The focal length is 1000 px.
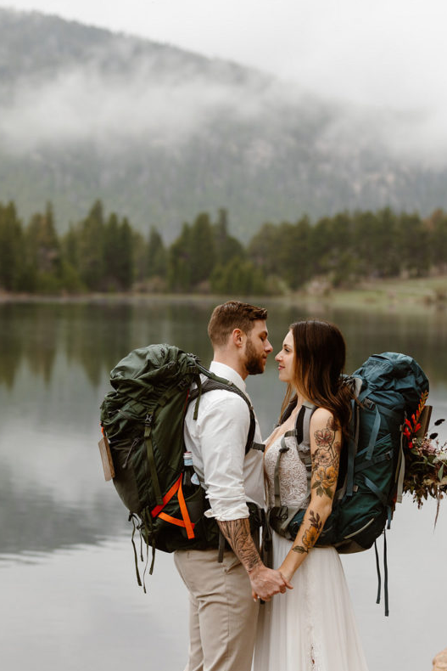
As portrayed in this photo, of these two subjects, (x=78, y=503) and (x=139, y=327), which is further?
(x=139, y=327)

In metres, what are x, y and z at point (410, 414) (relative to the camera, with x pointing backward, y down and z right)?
(-4.21, 0.33, 0.78)

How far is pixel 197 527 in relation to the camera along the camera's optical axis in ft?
13.2

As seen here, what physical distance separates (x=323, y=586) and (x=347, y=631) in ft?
0.74

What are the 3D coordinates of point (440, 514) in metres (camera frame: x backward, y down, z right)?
(-14.59, 2.61, 3.16)

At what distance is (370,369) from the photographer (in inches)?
167

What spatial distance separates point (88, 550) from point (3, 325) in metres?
49.4

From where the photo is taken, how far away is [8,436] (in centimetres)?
2117

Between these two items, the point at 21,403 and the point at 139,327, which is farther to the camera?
the point at 139,327

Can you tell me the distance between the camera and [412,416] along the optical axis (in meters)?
4.22

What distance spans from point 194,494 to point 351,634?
881 mm

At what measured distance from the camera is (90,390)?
96.2ft

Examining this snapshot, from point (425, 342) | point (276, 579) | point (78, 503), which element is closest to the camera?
point (276, 579)

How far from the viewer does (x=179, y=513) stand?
4.04m

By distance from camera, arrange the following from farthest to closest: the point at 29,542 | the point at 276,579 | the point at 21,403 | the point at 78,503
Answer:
the point at 21,403 > the point at 78,503 > the point at 29,542 > the point at 276,579

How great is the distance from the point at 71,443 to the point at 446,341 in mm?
36357

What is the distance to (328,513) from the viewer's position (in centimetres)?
402

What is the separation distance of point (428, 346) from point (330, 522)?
150ft

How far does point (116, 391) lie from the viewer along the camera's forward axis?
408 cm

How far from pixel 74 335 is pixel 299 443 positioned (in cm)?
4895

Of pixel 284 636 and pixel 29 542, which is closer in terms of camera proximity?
pixel 284 636

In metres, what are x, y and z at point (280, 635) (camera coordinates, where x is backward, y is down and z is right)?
(-4.10, 1.24, 0.24)

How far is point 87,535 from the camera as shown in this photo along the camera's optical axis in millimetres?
12876
